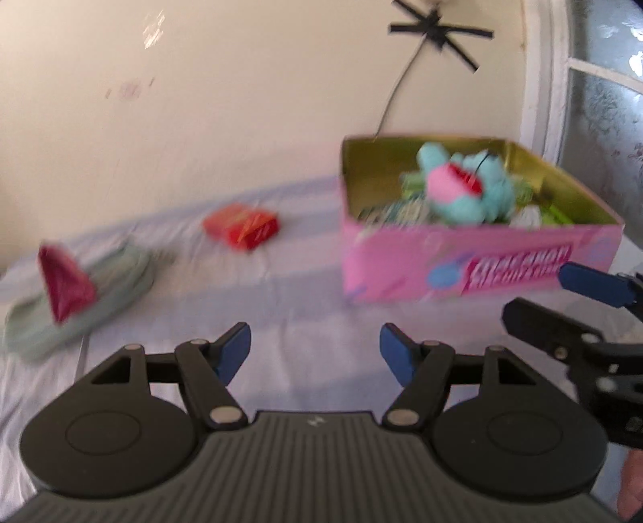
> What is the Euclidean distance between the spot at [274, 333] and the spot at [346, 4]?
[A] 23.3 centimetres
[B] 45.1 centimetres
B
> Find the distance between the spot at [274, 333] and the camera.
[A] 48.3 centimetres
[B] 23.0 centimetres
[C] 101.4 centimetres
B
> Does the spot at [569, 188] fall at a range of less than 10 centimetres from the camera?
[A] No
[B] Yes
A
